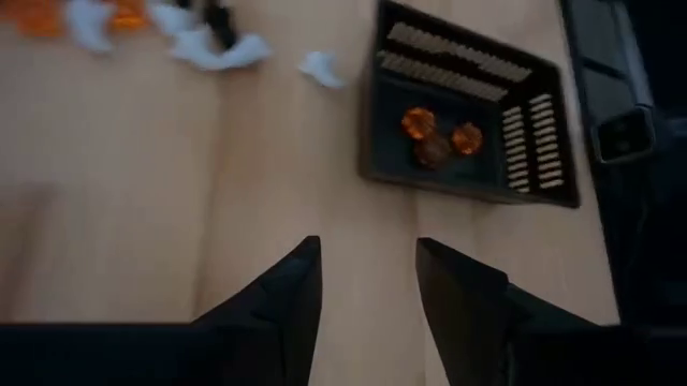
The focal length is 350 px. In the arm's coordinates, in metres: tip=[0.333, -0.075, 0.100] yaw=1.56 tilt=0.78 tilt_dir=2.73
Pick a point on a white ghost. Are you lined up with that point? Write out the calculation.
White ghost: at (316, 65)
Spot straight below the gripper: (299, 287)
Error right in the picture ≈ 0.000 m
Error up in the picture ≈ 0.146 m
Picture right, in the arm's axes = (cos(yaw), sin(yaw)) = (cos(1.56), sin(1.56)) = (0.011, 1.000)
Picture up, in the arm's axes = (-sin(yaw), cos(yaw)) = (-1.000, 0.011)
Move = error right * picture right + error up * picture up = 0.000 * (0.011, 1.000) + 0.146 * (-1.000, 0.011) = (-0.146, 0.002) m
Goal = tip + move = (0.333, -0.075) + (-0.146, 0.002) = (0.187, -0.073) m
Distance to move = sqrt((-0.146)^2 + 0.002^2) = 0.146 m
Lined up (within 0.02 m)? 0.146 >= 0.02, so no
